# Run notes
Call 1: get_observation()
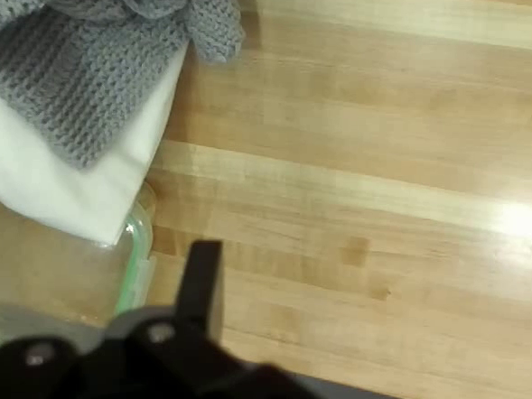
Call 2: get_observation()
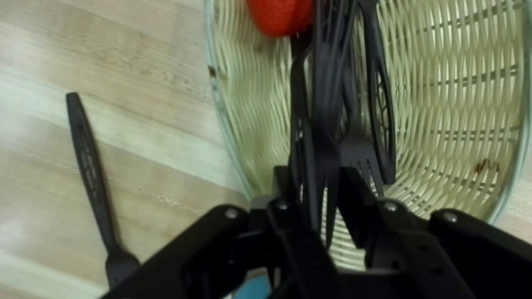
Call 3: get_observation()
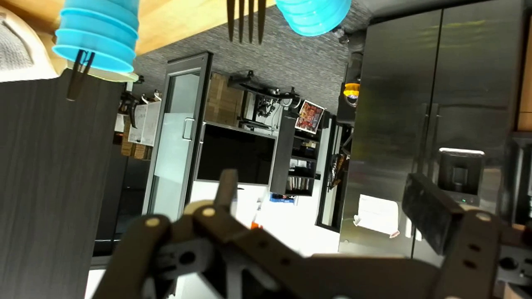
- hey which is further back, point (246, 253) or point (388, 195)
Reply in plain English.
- Point (388, 195), by depth.
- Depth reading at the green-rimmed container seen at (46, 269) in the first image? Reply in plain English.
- Its depth is about 53.2cm.
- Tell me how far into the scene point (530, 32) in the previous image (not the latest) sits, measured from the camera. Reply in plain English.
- About 18.3cm.
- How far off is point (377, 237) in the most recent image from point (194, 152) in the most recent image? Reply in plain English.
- Roughly 224.3cm.
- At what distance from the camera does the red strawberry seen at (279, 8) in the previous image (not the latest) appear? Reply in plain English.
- Around 18.0cm.
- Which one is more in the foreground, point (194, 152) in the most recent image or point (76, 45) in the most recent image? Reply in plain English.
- Looks like point (76, 45) in the most recent image.
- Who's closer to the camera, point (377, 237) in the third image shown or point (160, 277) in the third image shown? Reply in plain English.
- Point (160, 277) in the third image shown is in front.
